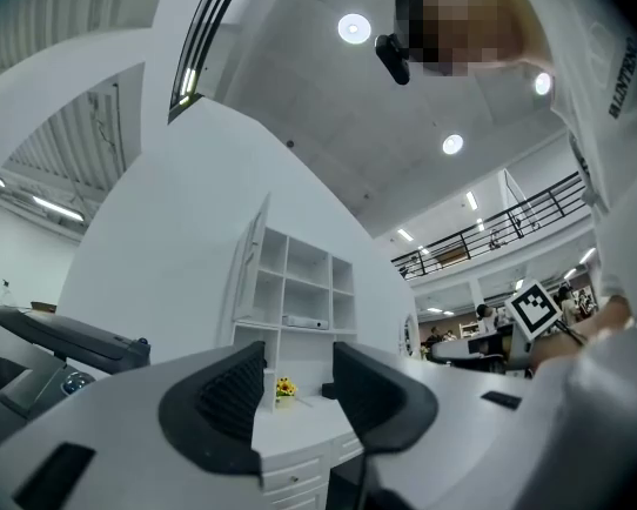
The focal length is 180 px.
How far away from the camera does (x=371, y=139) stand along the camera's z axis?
4.368 m

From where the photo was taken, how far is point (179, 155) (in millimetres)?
1122

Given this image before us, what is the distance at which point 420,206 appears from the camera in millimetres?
5292

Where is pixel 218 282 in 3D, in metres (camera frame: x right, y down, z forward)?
(-0.658, 0.183, 1.049)

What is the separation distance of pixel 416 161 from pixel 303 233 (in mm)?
5053

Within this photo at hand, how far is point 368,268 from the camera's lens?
2341mm

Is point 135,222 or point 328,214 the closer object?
point 135,222

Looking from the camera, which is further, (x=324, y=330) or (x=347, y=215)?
(x=347, y=215)

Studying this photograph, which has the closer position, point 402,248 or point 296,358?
point 296,358

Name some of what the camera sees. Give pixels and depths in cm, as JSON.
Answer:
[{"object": "door", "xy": [253, 263], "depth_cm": 73.7}]

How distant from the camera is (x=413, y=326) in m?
2.692

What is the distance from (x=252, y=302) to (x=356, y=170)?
562.0 centimetres

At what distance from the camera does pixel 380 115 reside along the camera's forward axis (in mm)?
3772

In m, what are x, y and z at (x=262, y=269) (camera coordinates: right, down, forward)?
(-0.336, 0.089, 1.034)

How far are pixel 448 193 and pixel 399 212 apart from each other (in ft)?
5.518

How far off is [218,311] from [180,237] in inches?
21.91

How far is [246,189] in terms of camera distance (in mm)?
1472

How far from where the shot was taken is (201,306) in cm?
92.8
